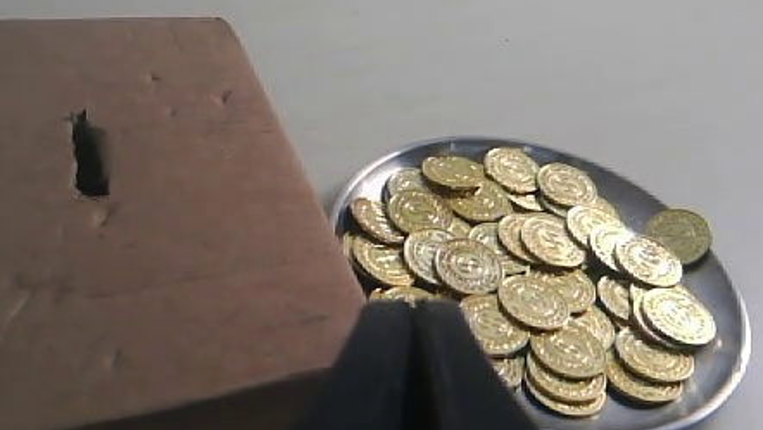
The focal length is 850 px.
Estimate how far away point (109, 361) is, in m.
0.203
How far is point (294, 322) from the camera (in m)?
0.223
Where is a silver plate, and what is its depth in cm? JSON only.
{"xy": [718, 365], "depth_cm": 38.3}
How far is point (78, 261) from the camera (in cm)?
22.8
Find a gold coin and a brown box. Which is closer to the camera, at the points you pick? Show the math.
Gold coin: pixel (681, 230), depth: about 45.4 cm
Brown box: pixel (81, 363), depth: about 20.2 cm
Comparison: 20.2 < 45.4
Answer: brown box
